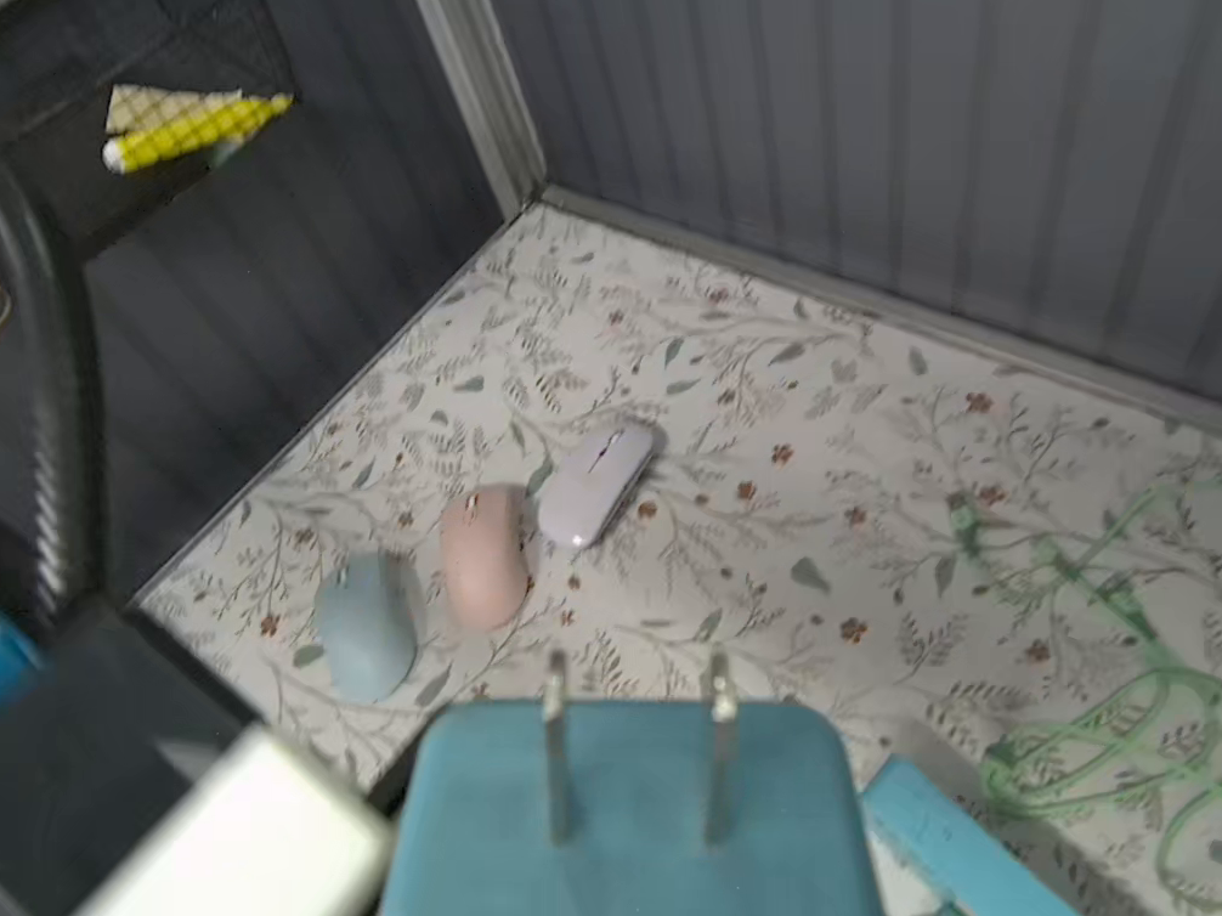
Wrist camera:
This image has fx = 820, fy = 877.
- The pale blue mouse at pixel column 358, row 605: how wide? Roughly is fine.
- 6 cm
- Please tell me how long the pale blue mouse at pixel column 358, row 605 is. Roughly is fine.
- 10 cm
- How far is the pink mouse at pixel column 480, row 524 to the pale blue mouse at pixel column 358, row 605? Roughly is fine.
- 10 cm
